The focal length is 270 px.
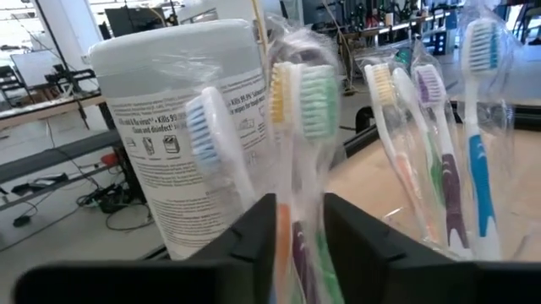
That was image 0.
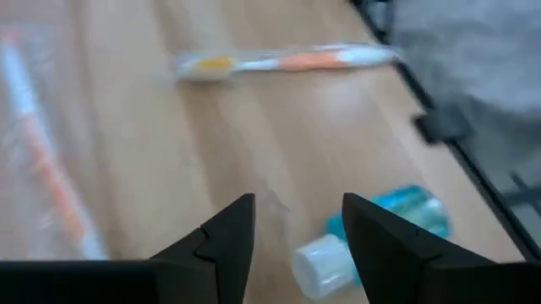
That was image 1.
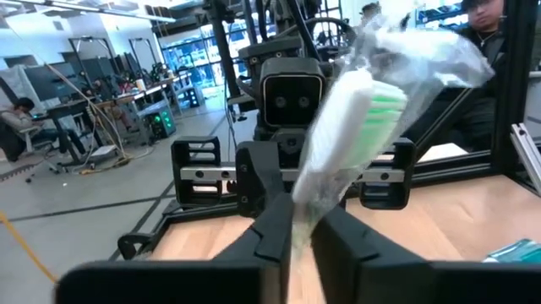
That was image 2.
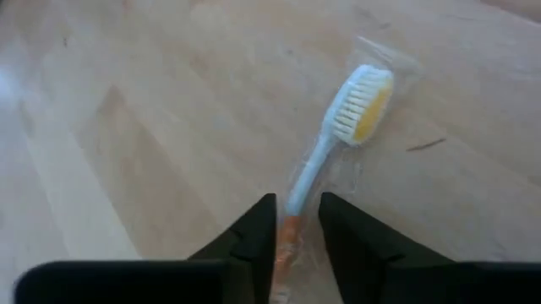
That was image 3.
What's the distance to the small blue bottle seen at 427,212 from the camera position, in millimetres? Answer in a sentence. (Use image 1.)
The small blue bottle seen at 427,212 has a depth from the camera of 152 millimeters.

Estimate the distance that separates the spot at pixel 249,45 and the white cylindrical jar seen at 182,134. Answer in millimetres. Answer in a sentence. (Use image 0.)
The 3D distance between the spot at pixel 249,45 and the white cylindrical jar seen at 182,134 comes to 66 millimeters.

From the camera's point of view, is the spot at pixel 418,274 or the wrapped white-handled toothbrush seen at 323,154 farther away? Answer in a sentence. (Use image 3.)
Between the wrapped white-handled toothbrush seen at 323,154 and the spot at pixel 418,274, the greater distance from the camera belongs to the wrapped white-handled toothbrush seen at 323,154.

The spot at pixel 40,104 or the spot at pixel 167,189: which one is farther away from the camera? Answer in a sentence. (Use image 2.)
Comparing the spot at pixel 40,104 with the spot at pixel 167,189, the object at greater depth is the spot at pixel 40,104.

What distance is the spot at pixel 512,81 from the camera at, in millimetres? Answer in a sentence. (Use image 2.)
The camera depth at the spot at pixel 512,81 is 464 millimeters.

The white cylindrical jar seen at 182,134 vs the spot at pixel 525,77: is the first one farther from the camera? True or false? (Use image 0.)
False

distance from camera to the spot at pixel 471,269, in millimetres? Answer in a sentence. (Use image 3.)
Judging by eye, the spot at pixel 471,269 is 36 millimeters from the camera.

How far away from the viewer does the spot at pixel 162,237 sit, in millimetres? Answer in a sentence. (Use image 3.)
The spot at pixel 162,237 is at a depth of 108 millimeters.

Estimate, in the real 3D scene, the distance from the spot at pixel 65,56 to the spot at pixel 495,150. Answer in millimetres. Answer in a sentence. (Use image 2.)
distance from the spot at pixel 65,56 to the spot at pixel 495,150 is roughly 5361 millimeters

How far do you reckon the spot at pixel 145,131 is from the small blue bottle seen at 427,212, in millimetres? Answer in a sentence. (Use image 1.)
Going straight from the spot at pixel 145,131 to the small blue bottle seen at 427,212 covers 162 millimeters.

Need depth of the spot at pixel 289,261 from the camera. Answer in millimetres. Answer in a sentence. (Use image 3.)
The distance from the camera to the spot at pixel 289,261 is 89 millimeters.

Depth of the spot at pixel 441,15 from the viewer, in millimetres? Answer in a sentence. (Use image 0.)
The z-distance from the camera to the spot at pixel 441,15 is 4407 millimeters.

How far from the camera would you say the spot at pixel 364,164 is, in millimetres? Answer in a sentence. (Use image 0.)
From where the picture was taken, the spot at pixel 364,164 is about 405 millimeters away.

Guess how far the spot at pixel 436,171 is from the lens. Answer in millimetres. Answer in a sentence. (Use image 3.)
From the lens, the spot at pixel 436,171 is about 78 millimeters away.

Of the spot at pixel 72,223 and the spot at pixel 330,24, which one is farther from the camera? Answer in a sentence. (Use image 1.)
Between the spot at pixel 330,24 and the spot at pixel 72,223, the more distant from the lens is the spot at pixel 330,24.

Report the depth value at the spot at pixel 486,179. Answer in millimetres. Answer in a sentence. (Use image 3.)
The camera sees the spot at pixel 486,179 at a depth of 74 millimeters.

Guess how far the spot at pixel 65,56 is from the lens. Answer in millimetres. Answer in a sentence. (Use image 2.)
The distance from the camera to the spot at pixel 65,56 is 4175 millimeters.

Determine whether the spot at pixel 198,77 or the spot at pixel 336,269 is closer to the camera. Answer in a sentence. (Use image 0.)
When the spot at pixel 198,77 and the spot at pixel 336,269 are compared by distance to the camera, the closer is the spot at pixel 336,269.

